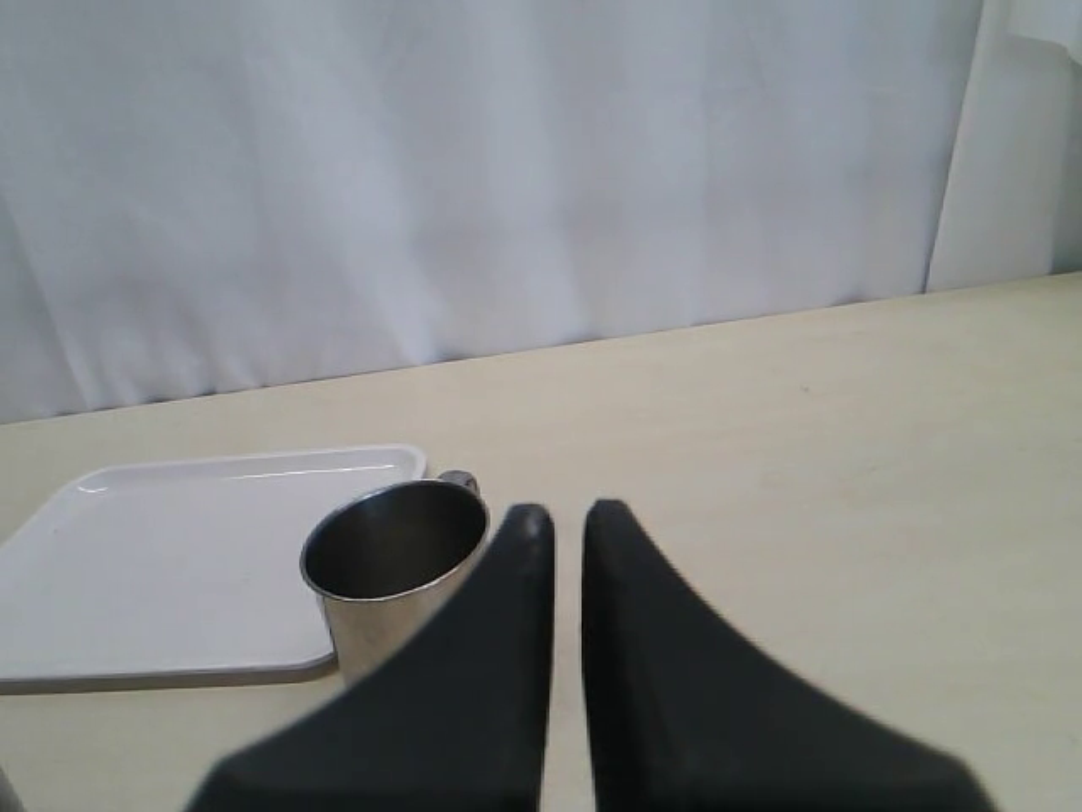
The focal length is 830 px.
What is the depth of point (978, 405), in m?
0.55
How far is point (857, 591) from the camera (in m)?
0.41
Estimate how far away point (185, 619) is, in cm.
46.1
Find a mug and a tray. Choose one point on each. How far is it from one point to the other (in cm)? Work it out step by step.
Mug: at (393, 554), depth ≈ 40.9 cm
Tray: at (153, 576), depth ≈ 50.2 cm
Gap across the image ≈ 16.3 cm
Depth gap = 50.2 - 40.9 = 9.3 cm
Total distance = sqrt(gap across the image^2 + depth gap^2) = sqrt(16.3^2 + 9.3^2) = 18.8 cm
